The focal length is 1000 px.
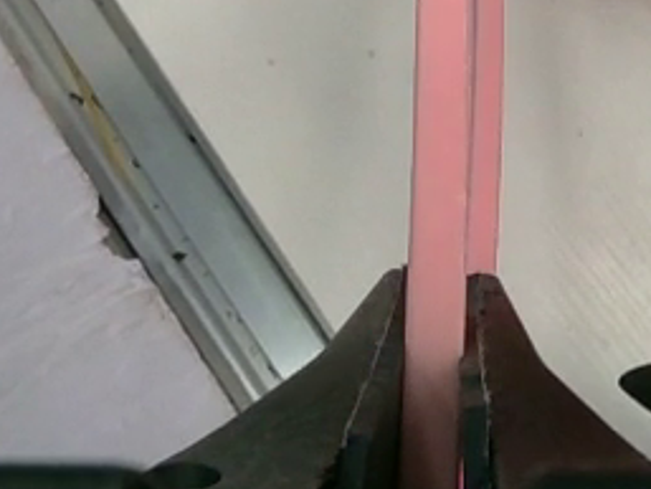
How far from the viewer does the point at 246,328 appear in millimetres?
374

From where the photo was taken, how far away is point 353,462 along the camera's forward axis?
0.085m

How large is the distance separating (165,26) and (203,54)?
0.76 inches

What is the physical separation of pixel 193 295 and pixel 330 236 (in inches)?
2.15

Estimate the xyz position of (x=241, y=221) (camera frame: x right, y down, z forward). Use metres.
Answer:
(-0.030, -0.009, 0.383)

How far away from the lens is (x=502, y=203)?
1.194ft

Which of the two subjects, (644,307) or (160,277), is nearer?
(644,307)

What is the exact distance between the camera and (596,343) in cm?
35.1

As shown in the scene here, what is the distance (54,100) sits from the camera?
0.400 metres

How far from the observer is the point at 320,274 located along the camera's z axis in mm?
369

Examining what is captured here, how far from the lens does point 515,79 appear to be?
371mm

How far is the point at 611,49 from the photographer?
0.366 m

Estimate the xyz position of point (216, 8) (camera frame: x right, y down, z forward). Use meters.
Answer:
(-0.042, -0.092, 0.393)

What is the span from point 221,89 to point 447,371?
0.954 ft

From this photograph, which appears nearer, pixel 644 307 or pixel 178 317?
pixel 644 307

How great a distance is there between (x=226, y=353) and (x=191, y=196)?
0.061m

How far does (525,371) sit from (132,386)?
287mm

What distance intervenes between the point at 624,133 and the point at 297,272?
0.132 meters

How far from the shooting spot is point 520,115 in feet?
1.208

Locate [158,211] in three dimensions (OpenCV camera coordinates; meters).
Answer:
(-0.062, -0.013, 0.388)

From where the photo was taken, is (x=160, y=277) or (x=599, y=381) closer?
(x=599, y=381)
